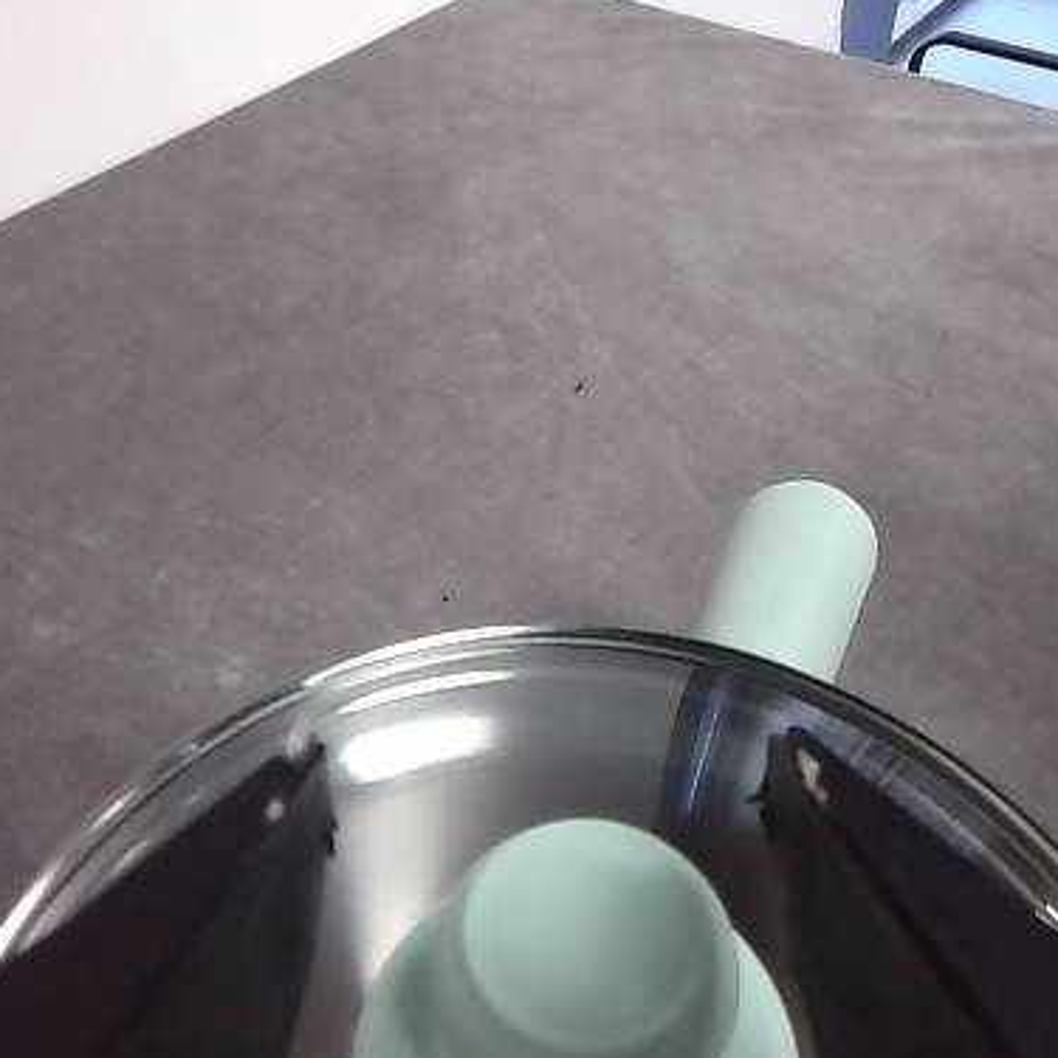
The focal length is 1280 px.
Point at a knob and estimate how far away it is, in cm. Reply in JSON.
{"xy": [571, 988], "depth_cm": 12.7}
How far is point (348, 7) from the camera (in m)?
0.726
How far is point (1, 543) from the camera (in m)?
0.429
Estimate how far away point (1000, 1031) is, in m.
0.074
